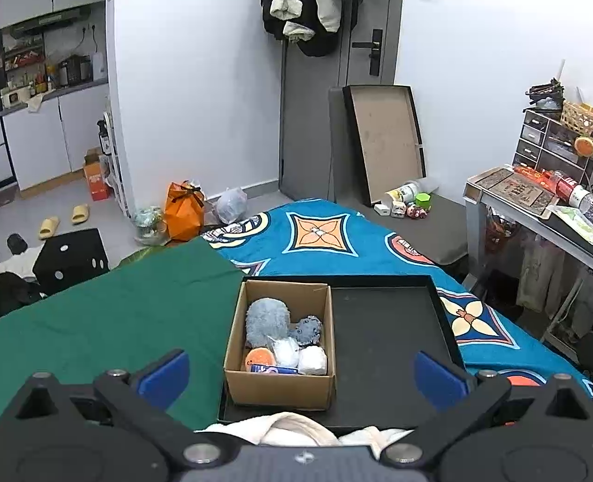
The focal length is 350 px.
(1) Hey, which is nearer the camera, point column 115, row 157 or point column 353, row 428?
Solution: point column 353, row 428
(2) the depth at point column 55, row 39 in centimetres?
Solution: 203
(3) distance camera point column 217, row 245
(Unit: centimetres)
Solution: 88
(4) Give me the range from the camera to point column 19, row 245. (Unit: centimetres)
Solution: 155
